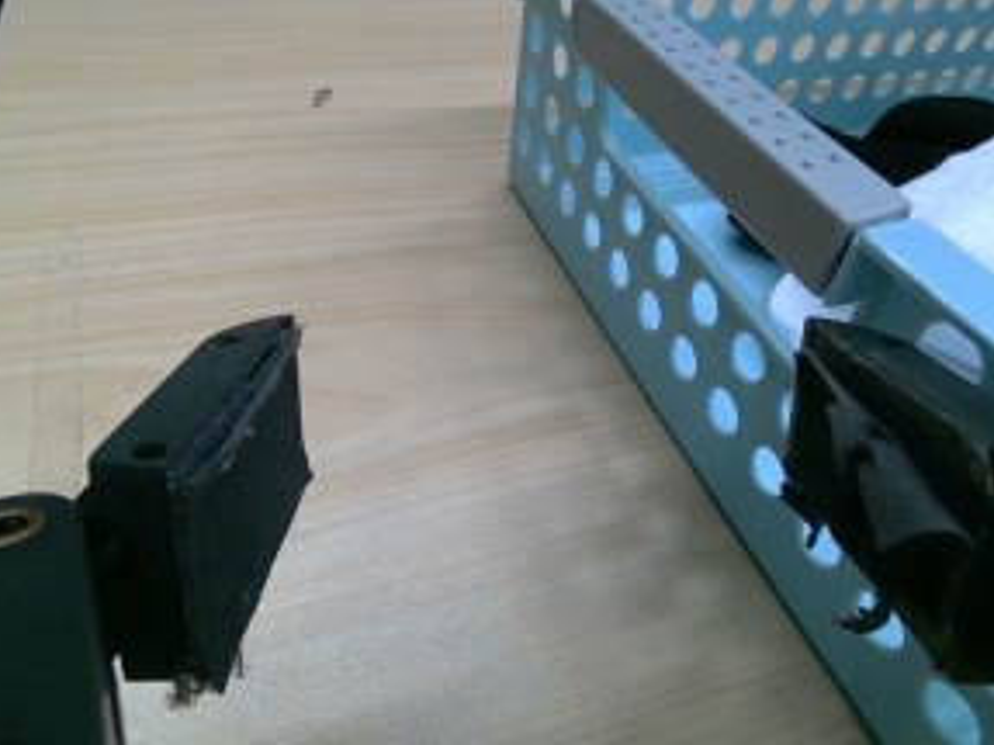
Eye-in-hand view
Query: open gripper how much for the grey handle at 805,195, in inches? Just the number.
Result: 0.6
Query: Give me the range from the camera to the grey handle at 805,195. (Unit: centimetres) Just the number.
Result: 10.2
